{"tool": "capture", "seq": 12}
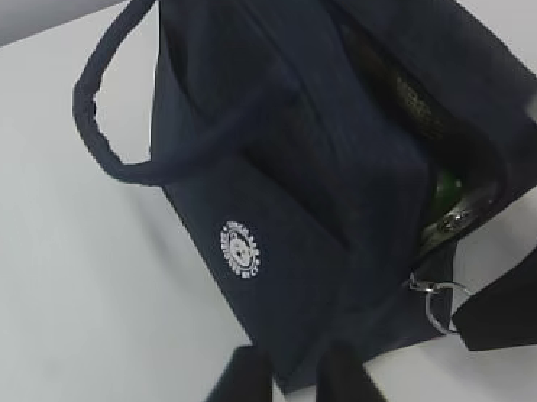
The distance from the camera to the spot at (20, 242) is 0.498 m.
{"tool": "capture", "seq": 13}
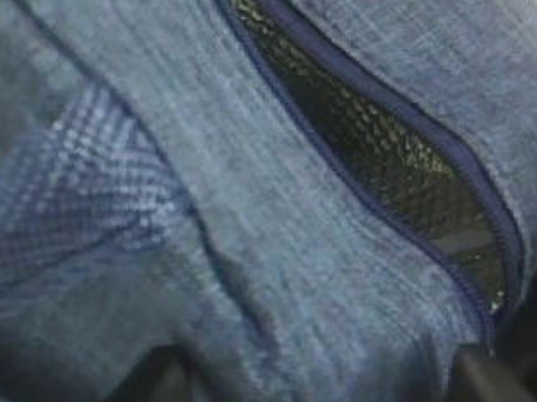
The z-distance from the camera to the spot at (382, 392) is 0.116 m.
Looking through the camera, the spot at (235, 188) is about 0.110 m away.
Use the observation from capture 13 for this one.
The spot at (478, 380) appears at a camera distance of 0.102 m.
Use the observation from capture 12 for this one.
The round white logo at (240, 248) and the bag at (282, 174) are 0.071 m apart.
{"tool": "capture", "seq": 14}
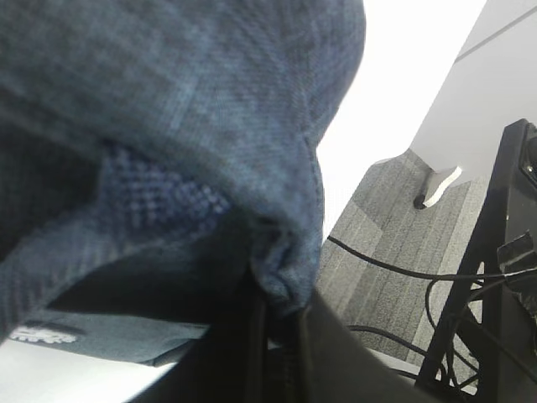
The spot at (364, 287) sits 1.274 m from the camera.
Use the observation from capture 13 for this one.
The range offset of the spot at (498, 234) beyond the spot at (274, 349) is 0.028 m.
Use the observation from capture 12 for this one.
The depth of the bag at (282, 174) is 0.335 m.
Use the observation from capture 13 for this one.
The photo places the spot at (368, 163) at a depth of 0.134 m.
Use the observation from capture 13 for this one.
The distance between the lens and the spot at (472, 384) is 0.102 m.
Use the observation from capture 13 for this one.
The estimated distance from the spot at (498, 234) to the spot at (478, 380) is 0.038 m.
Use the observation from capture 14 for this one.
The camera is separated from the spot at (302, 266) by 0.092 m.
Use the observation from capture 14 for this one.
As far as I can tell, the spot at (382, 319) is 1.269 m from the camera.
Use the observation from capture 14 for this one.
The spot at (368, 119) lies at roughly 0.386 m from the camera.
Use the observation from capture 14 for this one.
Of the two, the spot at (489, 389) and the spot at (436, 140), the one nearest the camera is the spot at (489, 389).
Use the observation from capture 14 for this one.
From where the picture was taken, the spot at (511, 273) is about 0.427 m away.
